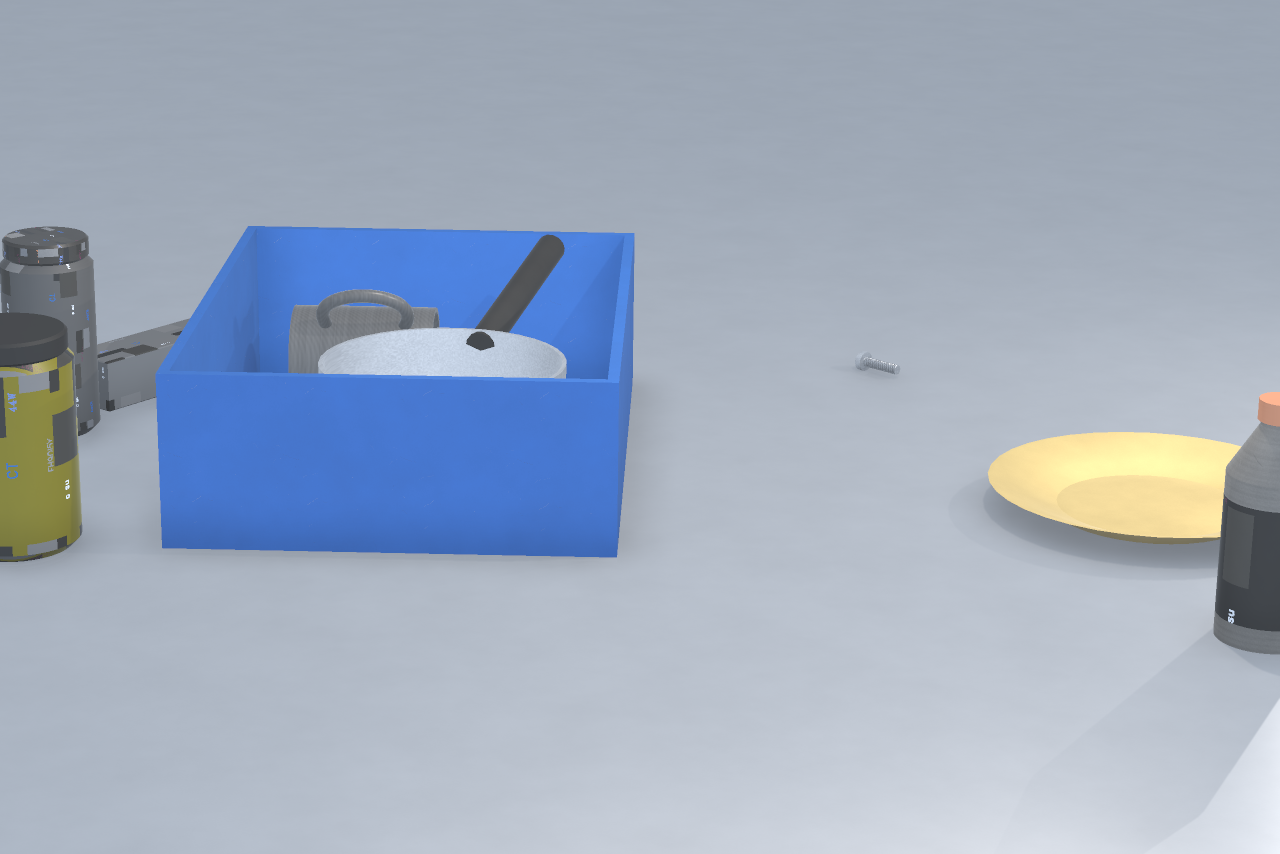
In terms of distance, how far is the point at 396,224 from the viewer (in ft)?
9.19

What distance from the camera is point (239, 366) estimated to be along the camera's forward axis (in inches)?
87.09

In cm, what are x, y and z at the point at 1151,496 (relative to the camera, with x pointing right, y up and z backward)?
(35.7, -4.9, -206.0)

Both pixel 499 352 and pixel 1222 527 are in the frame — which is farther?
pixel 499 352

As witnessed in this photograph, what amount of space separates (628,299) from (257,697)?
0.53 metres

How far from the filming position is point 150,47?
3.65 meters

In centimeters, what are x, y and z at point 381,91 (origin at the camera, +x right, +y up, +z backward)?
(-29.9, 38.7, -340.9)

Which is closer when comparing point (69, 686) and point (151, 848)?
point (151, 848)

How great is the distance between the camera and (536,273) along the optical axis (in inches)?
86.16

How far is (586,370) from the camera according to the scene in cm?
231.2

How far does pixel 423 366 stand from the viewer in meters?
2.11

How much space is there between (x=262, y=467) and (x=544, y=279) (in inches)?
13.87

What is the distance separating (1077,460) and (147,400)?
0.71 m

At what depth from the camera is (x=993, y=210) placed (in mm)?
2887

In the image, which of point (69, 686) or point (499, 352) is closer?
point (69, 686)

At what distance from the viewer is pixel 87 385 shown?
216.0 centimetres

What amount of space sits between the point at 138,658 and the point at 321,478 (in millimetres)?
216
